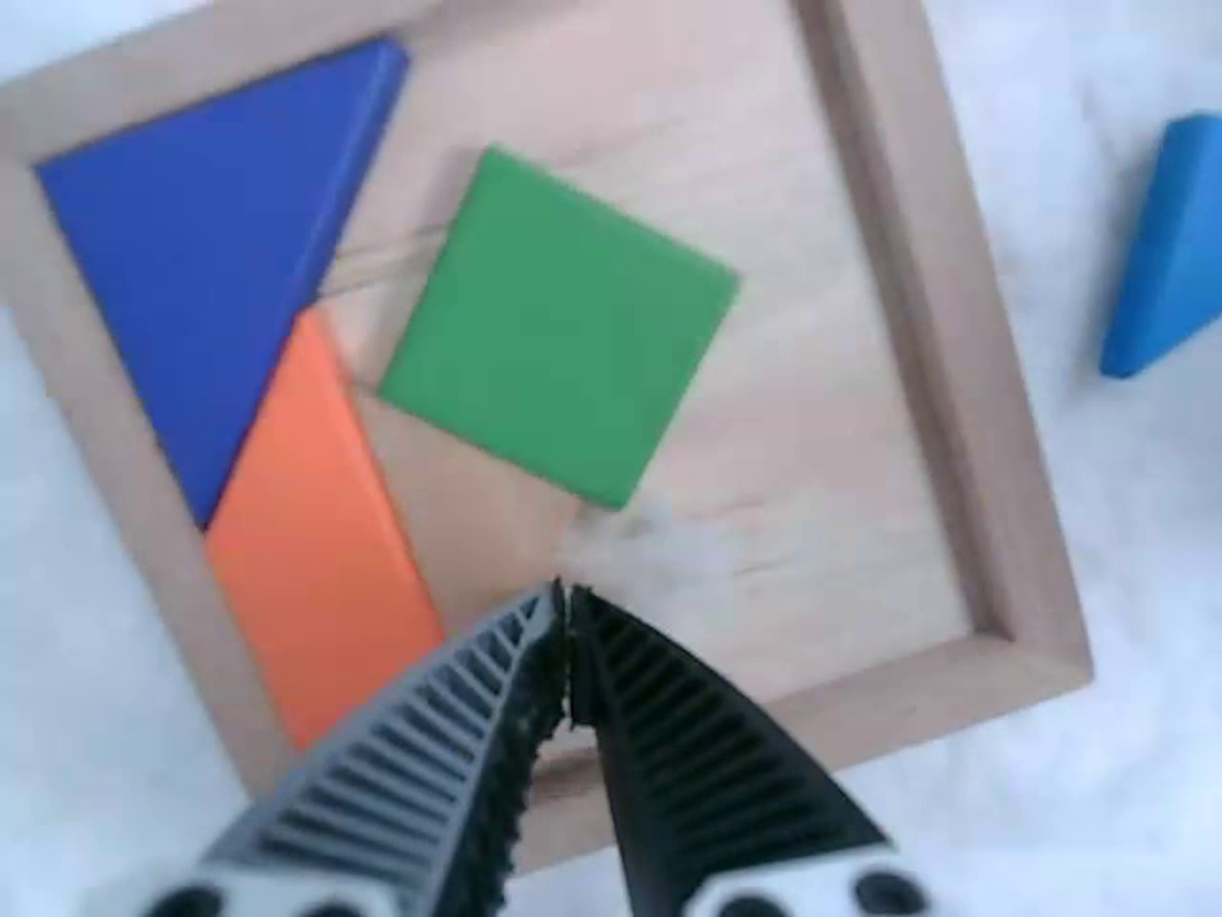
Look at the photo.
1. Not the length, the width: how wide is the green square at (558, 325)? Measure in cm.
3.8cm wide.
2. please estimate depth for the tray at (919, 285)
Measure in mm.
Looks like 116mm.
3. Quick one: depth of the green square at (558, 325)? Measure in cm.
11.7cm.
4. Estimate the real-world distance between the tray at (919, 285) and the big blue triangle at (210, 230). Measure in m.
Roughly 0.094m in a straight line.
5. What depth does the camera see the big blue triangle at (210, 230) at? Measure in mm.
114mm.
